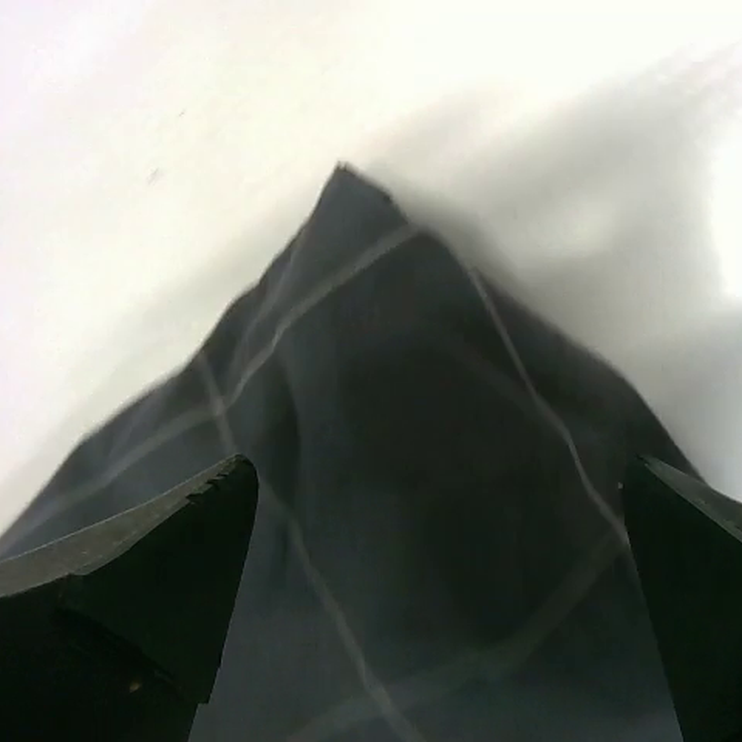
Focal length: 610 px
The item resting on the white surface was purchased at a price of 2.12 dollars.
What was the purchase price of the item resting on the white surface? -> 2.12 dollars
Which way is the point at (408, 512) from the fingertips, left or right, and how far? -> 0.8 centimetres left
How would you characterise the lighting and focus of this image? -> Overexposed background, somewhat blurry
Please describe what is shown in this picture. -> A dark fabric with thin, light crossing lines lies on a bright white surface, with its corner pointing away from the camera and two black gripper jaws visible at the lower left and right.
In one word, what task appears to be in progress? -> Folding
